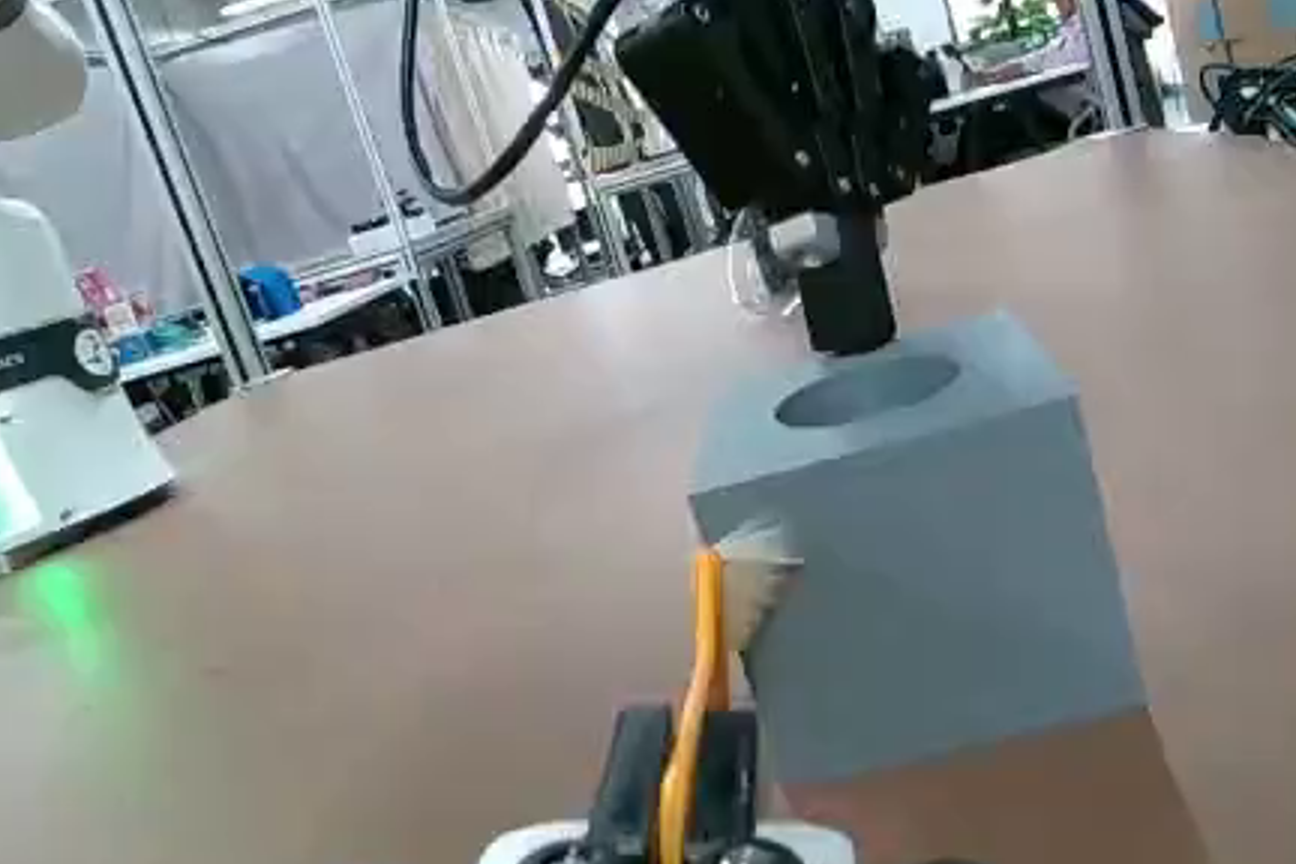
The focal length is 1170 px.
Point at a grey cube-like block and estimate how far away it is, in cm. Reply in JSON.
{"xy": [952, 619], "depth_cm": 26.3}
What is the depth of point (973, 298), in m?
0.74
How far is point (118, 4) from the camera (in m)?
1.44
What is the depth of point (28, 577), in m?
0.75
